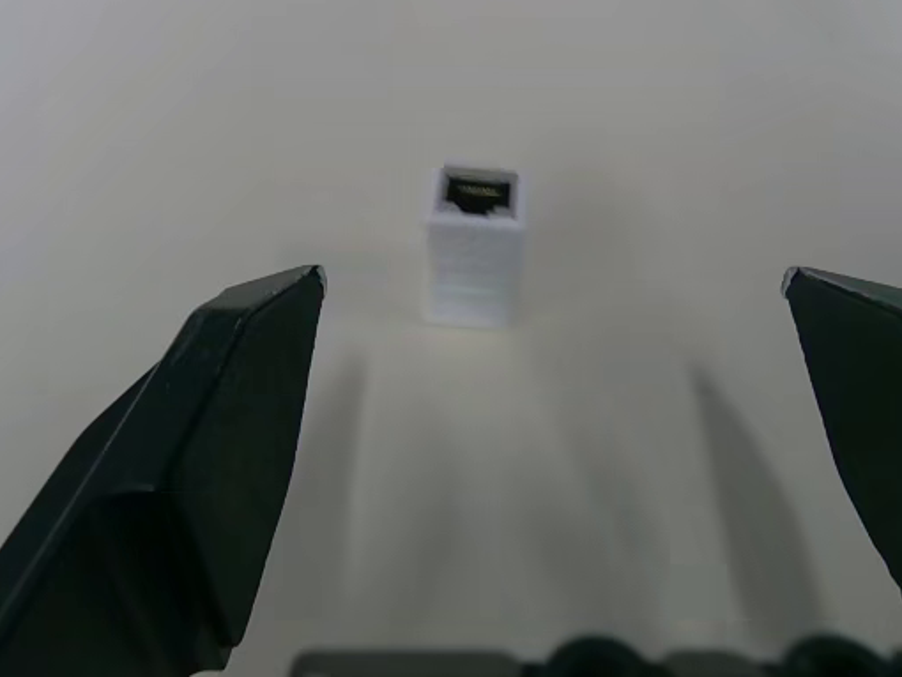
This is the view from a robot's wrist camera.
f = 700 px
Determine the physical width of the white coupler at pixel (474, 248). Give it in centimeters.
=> roughly 1.9 cm
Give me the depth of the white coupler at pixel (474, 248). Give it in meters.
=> 0.142 m, roughly.
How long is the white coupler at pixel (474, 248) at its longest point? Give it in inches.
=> It comes to about 1.4 in.
